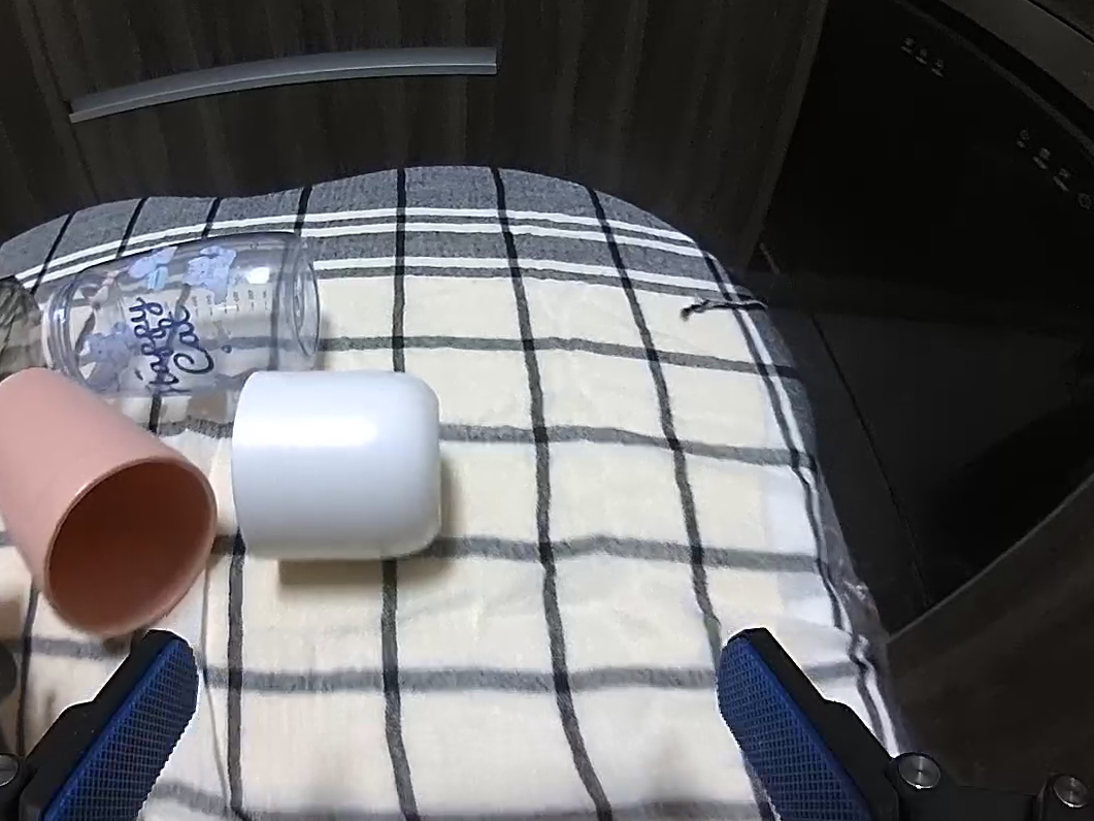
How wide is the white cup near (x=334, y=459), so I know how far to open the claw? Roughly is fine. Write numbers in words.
Seven centimetres
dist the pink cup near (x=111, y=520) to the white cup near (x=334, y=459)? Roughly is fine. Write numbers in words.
Eleven centimetres
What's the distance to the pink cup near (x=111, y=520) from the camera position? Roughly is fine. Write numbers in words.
Twenty-three centimetres
